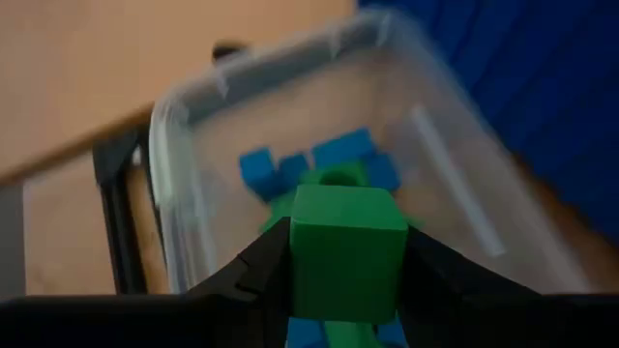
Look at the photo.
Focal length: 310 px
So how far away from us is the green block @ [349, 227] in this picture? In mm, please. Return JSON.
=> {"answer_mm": 80}
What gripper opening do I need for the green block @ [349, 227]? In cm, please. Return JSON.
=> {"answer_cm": 3.0}
